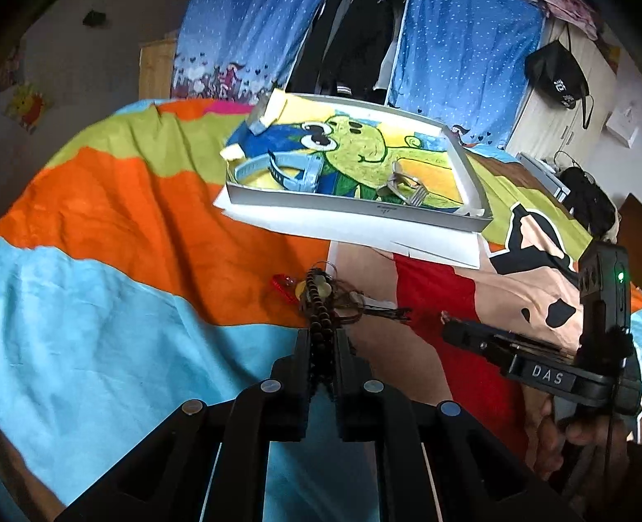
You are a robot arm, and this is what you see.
> Which one is farther, camera-wise: the pale blue strap at 276,167 or the point at 381,146?
(A) the point at 381,146
(B) the pale blue strap at 276,167
A
> What is the Euclidean distance between the multicoloured cloth bedspread at 111,324 and the pale blue strap at 276,167?
(A) 45.3 centimeters
(B) 88.5 centimeters
(C) 172.8 centimeters
(D) 23.2 centimeters
D
> Pick the nearer of the point at 195,303 and the multicoloured cloth bedspread at 111,324.
(A) the multicoloured cloth bedspread at 111,324
(B) the point at 195,303
A
> If I drew a straight line from the point at 376,190 to the point at 381,146, how long would it be?
(A) 13.3 centimeters
(B) 7.1 centimeters
A
> How far does the camera sit from the point at 353,247?
(A) 28.7 centimeters
(B) 13.3 centimeters
(C) 19.6 centimeters
(D) 42.2 centimeters
A
> Find the depth of the point at 452,107.
(A) 175.6 centimeters
(B) 87.8 centimeters
(C) 124.2 centimeters
B
